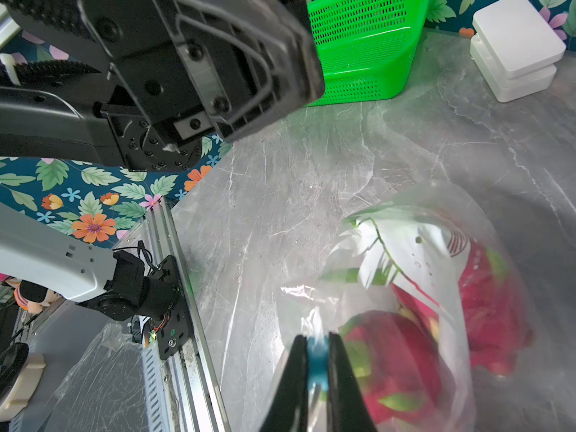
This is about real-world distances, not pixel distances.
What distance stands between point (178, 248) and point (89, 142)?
443 mm

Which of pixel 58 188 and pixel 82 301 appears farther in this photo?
pixel 58 188

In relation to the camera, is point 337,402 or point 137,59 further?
point 137,59

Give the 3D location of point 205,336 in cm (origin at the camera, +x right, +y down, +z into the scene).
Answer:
(-14.2, 19.7, 44.8)

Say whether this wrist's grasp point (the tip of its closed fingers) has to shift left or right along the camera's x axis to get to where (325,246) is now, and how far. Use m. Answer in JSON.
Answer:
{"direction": "right", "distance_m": 0.055}

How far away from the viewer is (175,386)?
43.4 centimetres

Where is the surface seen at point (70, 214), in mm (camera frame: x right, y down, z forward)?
(-551, -6, 677)

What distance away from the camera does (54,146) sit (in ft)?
0.639

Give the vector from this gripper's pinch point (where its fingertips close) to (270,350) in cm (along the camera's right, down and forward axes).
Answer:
(-3.3, 14.0, 27.6)

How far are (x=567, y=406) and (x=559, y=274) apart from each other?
0.116 meters

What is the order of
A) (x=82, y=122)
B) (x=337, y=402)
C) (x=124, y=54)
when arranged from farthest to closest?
1. (x=82, y=122)
2. (x=124, y=54)
3. (x=337, y=402)

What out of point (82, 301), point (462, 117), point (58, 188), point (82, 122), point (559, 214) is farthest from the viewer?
point (58, 188)

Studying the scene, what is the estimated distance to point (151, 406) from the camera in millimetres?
442

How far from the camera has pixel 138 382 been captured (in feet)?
1.573

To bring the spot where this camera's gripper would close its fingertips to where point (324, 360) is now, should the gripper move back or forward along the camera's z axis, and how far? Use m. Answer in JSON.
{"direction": "back", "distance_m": 0.017}

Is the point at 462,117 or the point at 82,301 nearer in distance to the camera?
the point at 462,117

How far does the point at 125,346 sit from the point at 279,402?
0.614 meters

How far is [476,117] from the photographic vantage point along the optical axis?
353 mm

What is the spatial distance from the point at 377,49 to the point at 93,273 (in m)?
0.679

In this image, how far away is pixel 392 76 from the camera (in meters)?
0.408

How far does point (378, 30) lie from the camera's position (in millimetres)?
551

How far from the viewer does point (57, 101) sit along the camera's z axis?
173 mm

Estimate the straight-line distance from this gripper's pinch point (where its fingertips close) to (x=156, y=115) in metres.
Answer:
0.122

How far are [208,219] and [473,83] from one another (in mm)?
584

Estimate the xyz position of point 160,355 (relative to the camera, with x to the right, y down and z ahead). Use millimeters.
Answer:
(-229, 236, 470)

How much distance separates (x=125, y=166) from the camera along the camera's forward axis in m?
0.197

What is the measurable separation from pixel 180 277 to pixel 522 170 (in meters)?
0.626
